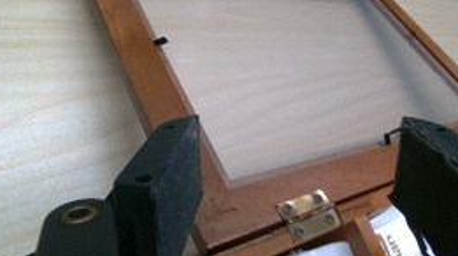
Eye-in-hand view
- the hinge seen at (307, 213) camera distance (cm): 14.4
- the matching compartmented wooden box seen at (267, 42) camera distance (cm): 26.0
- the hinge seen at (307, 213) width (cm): 1.5
